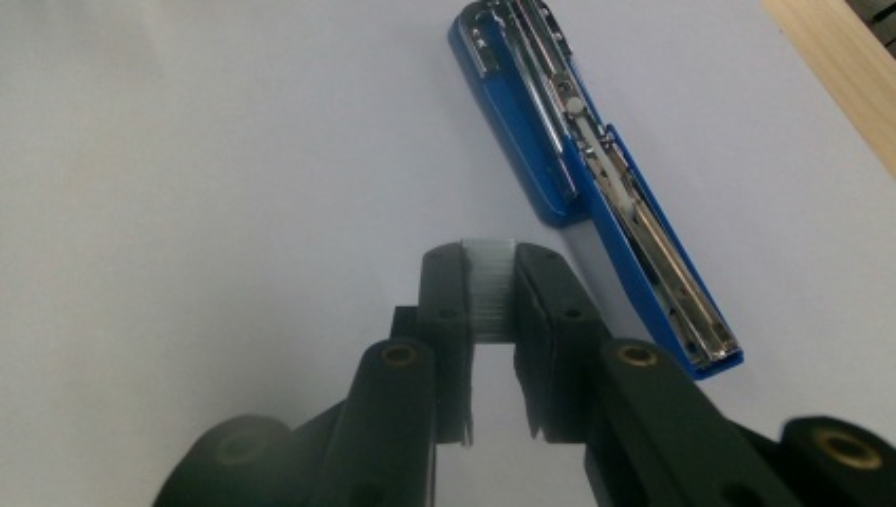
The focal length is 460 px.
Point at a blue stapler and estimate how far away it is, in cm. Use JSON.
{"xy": [571, 148], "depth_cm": 20.3}
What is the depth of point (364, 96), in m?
0.235
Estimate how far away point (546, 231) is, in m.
0.220
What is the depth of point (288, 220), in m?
0.207
